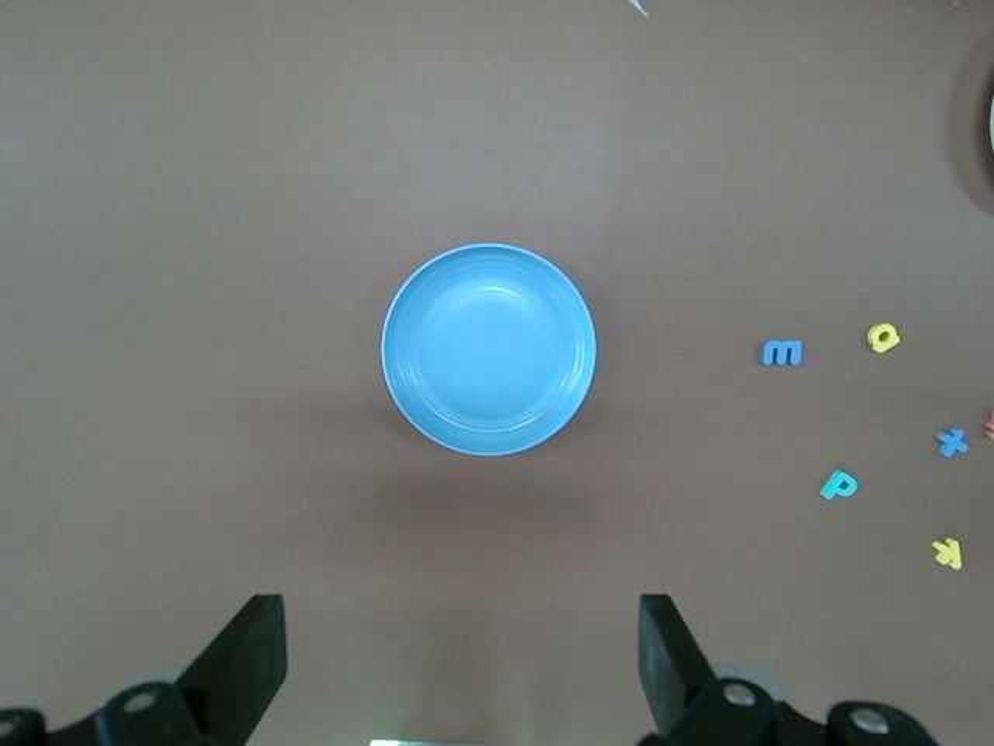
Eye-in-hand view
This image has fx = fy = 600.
Query: Please estimate how far the blue plate at 488,330 lies ahead of the gripper tips along its pointing axis.
Result: The gripper's remaining advance to be level with the blue plate at 488,330 is 41 cm.
